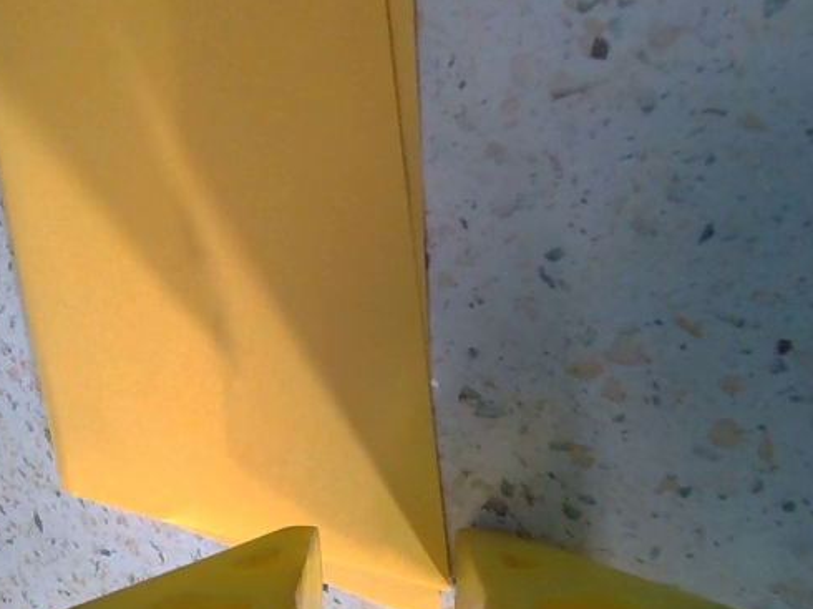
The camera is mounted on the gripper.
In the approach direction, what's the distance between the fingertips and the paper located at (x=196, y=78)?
About 0.035m
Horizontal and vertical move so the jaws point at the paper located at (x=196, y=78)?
Left: 0.029m; up: 0.061m
